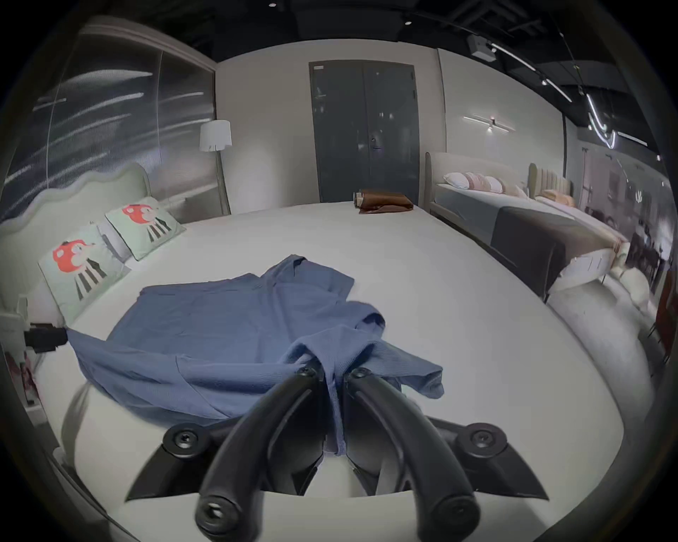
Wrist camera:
Query: Is the spot at x=264, y=204 at a shallower depth than the spot at x=480, y=208?
[A] Yes [B] No
Result: B
Query: Compute the norm of the vector from the spot at x=237, y=342 to the spot at x=358, y=114.
[A] 6.14m [B] 2.87m [C] 13.13m
Result: B
Query: Verify: the spot at x=248, y=188 has smaller depth from the camera than the spot at x=237, y=342.
[A] No [B] Yes
Result: A
Query: What's the distance to the spot at x=286, y=161 from the camera position?
[A] 0.63m [B] 1.22m [C] 2.36m
Result: C
Query: How far does the camera sit from the spot at x=358, y=114?
[A] 2.10m [B] 3.12m
Result: A
Query: Distance from the spot at x=264, y=204 to the spot at x=414, y=232?
[A] 4.69m [B] 2.50m
Result: B
